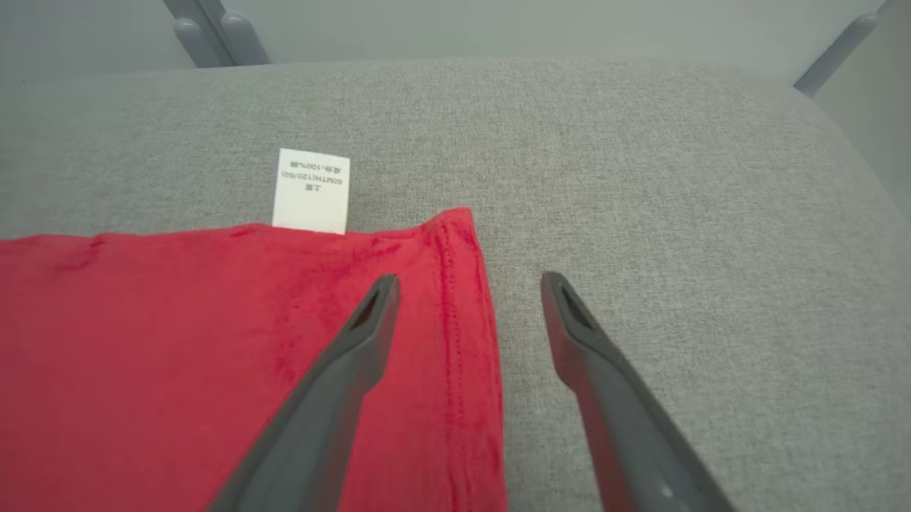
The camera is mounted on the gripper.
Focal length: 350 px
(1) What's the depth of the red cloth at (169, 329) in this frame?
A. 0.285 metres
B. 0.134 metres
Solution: B
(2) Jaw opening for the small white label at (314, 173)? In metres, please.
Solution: 0.026 metres
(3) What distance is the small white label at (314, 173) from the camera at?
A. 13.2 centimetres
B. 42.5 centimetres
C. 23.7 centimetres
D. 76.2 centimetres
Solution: A
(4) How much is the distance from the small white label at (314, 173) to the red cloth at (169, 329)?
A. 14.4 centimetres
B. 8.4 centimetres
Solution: B
